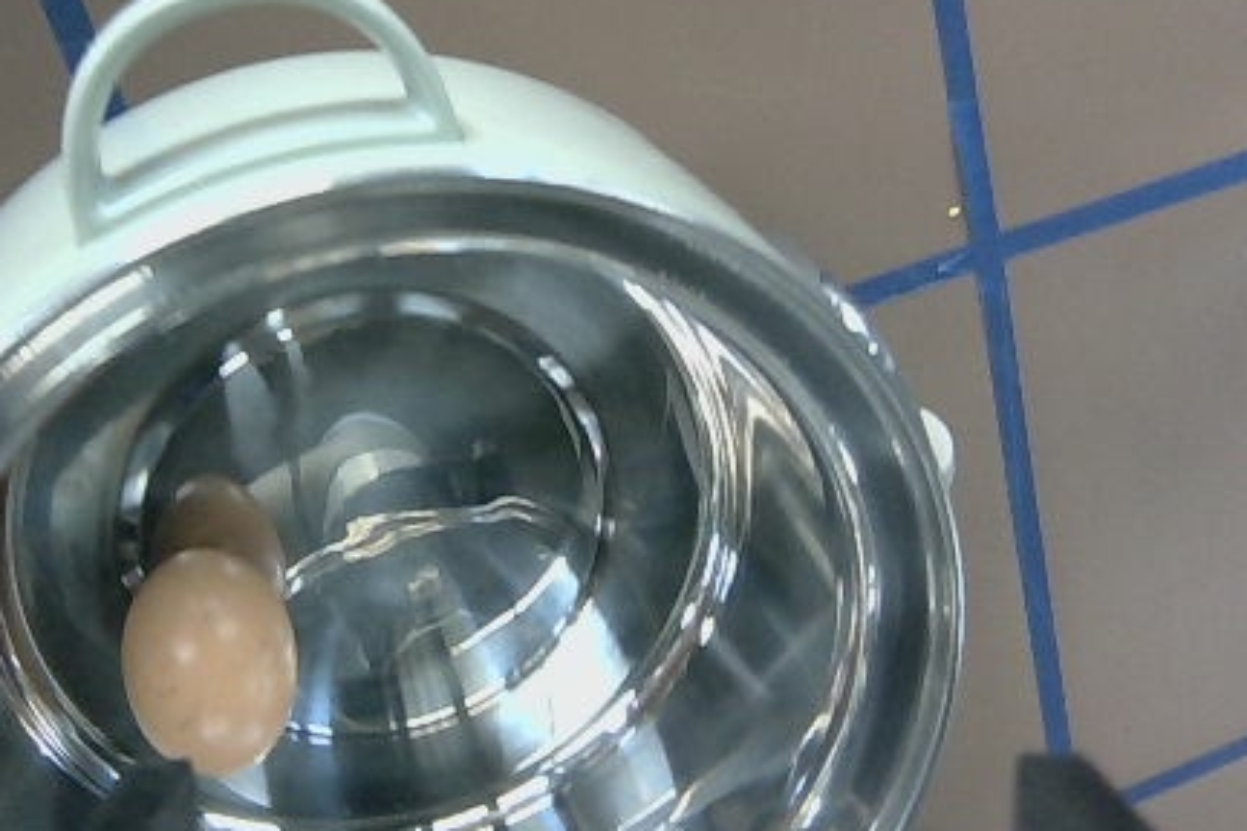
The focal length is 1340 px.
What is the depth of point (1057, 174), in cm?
41.4
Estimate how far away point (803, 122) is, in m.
0.39
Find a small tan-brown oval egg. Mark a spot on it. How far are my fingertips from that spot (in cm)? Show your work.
Where the fingertips would meet: at (596, 789), depth ~ 16.0 cm
Small tan-brown oval egg: at (206, 650), depth ~ 30.9 cm
Ahead = object depth - fingertip depth = 30.9 - 16.0 = 14.9 cm
Right of the fingertips ~ -7.9 cm
Down from the fingertips ~ 2.2 cm
Distance = sqrt(ahead**2 + right**2 + down**2) = sqrt(14.9**2 + (-7.9)**2 + 2.2**2) = 17.0 cm
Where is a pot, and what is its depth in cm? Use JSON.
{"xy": [590, 465], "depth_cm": 36.3}
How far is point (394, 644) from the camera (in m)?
0.37
